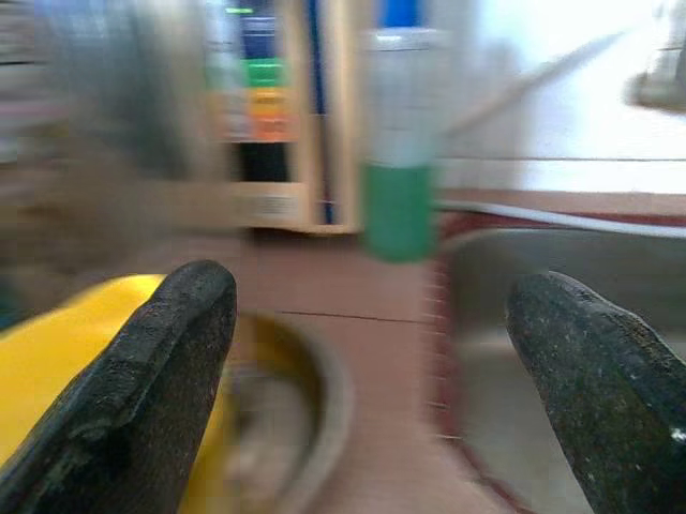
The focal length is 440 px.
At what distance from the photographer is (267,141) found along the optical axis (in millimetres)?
332

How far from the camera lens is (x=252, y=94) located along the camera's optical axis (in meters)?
0.318

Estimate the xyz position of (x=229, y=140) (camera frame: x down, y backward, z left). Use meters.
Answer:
(-0.094, -0.337, 0.092)

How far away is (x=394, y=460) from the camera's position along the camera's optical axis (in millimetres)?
192

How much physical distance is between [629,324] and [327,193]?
0.287 m

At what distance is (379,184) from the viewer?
12.94 inches

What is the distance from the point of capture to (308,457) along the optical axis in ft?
0.613

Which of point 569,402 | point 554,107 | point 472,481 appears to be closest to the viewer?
point 569,402

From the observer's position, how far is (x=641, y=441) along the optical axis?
0.062m

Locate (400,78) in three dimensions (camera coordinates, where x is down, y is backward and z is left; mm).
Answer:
(-123, -290, -37)

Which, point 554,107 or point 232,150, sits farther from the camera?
point 554,107

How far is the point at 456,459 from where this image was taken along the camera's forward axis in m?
0.193

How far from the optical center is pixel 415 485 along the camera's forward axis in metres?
0.182

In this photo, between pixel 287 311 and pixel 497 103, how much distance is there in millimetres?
331

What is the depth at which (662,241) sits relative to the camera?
41.0cm

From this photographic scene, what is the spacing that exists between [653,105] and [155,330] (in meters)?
0.498

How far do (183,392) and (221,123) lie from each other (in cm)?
29.9

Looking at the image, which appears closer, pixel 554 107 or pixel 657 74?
pixel 657 74

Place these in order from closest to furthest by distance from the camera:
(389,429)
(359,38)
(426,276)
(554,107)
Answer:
1. (389,429)
2. (359,38)
3. (426,276)
4. (554,107)

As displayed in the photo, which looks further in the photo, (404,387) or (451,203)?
(451,203)

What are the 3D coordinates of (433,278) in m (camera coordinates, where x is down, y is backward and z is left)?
(0.016, -0.336, -0.069)

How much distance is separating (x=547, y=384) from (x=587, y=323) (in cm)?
1.7

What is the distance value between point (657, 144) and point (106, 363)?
56.2cm
